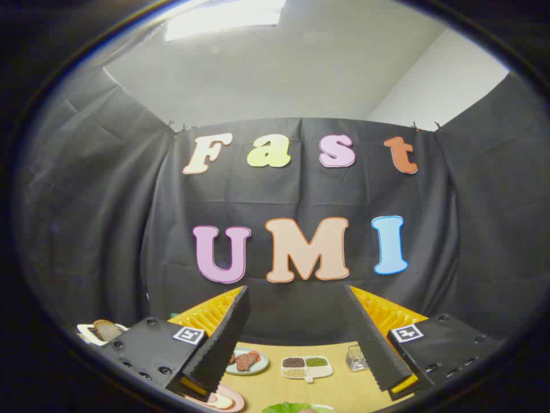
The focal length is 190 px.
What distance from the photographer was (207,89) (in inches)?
73.79

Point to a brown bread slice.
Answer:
(107,329)

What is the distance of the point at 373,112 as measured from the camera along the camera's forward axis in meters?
2.117

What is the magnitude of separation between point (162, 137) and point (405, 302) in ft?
5.573

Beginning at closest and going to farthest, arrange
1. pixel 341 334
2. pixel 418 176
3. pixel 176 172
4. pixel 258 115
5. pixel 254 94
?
pixel 341 334
pixel 418 176
pixel 176 172
pixel 254 94
pixel 258 115

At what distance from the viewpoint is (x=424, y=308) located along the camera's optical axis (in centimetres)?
51.7

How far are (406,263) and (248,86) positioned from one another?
2565mm

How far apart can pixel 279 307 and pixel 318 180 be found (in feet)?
2.190

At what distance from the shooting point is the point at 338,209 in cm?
77.0

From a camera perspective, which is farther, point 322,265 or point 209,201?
point 209,201

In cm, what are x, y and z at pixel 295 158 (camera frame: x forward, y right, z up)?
(89.4, 9.5, 27.4)

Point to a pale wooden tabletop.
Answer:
(308, 387)

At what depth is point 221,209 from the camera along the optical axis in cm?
86.8

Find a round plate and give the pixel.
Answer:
(258, 367)

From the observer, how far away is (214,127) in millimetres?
1073

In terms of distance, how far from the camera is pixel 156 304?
68.6 cm

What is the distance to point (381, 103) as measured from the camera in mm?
1867

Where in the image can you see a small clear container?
[356,358]

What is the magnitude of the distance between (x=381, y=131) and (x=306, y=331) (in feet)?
4.150

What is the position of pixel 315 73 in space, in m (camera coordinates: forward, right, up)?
(1.681, 0.409, 1.855)

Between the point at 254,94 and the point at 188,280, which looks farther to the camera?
the point at 254,94
